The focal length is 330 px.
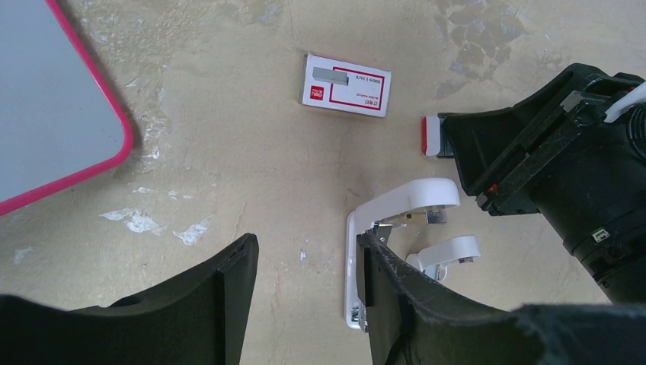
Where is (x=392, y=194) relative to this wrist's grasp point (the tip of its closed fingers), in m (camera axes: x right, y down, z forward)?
(0.047, -0.020, 0.053)

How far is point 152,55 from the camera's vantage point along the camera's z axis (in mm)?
224

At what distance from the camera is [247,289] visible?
0.404ft

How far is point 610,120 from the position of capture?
161 millimetres

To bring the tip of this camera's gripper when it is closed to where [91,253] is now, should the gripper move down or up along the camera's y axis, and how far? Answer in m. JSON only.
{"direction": "down", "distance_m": 0.023}

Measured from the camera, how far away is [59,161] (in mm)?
175

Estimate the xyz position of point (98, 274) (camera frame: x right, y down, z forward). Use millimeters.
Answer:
(-163, 63, 230)

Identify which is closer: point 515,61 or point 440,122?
point 440,122

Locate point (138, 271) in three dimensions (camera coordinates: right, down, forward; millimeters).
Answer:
(-139, 63, 237)

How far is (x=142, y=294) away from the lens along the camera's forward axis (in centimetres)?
7.9

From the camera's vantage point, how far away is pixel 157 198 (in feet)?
0.77

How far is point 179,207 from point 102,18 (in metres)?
0.14

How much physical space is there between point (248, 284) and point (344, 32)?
0.21m

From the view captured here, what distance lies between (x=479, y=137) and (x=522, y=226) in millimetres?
160

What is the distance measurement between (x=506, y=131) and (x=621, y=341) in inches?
8.29

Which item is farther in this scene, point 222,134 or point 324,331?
point 324,331

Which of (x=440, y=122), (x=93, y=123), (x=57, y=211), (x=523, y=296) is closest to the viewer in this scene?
(x=93, y=123)

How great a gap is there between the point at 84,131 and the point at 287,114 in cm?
13.1

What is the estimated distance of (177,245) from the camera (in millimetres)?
243

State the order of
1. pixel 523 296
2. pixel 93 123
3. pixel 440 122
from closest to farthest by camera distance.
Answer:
1. pixel 93 123
2. pixel 440 122
3. pixel 523 296

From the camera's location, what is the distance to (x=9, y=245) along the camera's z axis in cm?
21.3

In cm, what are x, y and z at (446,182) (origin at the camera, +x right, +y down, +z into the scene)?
(6.4, -0.2, 17.6)

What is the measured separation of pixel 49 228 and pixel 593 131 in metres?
0.33

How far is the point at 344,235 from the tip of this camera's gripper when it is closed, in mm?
137

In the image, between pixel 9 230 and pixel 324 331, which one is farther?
pixel 324 331

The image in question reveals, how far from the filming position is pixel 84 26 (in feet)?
0.69

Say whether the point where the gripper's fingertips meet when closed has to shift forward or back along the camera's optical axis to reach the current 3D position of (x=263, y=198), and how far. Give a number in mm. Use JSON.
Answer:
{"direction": "forward", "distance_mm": 110}
